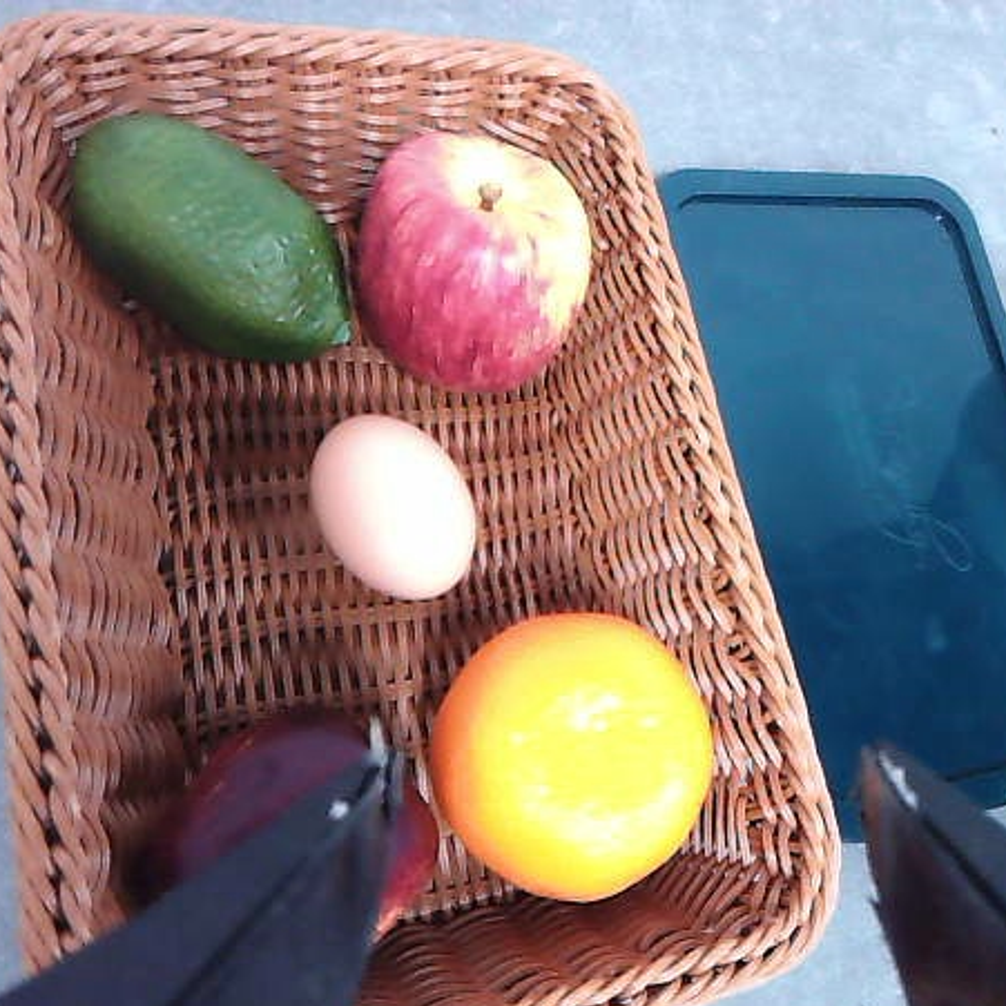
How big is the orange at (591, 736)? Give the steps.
True size ≈ 7.4 cm
Edges: (474, 853), (673, 655)
Size in pixels = sqrt((673 - 474)^2 + (853 - 655)^2) = 281 px
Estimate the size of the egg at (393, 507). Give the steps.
True size ≈ 5.7 cm
Edges: (324, 438), (463, 577)
Size in pixels = sqrt((463 - 324)^2 + (577 - 438)^2) = 197 px
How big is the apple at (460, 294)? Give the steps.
True size ≈ 7.6 cm
Edges: (431, 383), (510, 146)
Size in pixels = sqrt((510 - 431)^2 + (383 - 146)^2) = 250 px
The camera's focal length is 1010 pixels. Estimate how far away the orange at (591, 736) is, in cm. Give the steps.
Depth = focal length * true size / size in pixels = 1010 * 7.4 / 281 = 26.6 cm
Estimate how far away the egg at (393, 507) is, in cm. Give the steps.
Depth = focal length * true size / size in pixels = 1010 * 5.7 / 197 = 29.2 cm
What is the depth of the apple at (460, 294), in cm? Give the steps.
Depth = focal length * true size / size in pixels = 1010 * 7.6 / 250 = 30.7 cm
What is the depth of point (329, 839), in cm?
10.1
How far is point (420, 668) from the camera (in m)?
0.315
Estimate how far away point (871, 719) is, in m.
0.375
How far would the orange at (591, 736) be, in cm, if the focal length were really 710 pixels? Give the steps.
Depth = focal length * true size / size in pixels = 710 * 7.4 / 281 = 18.7 cm
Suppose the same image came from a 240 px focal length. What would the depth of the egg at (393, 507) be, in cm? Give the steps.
Depth = focal length * true size / size in pixels = 240 * 5.7 / 197 = 6.9 cm
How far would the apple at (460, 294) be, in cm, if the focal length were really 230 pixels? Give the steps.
Depth = focal length * true size / size in pixels = 230 * 7.6 / 250 = 7.0 cm
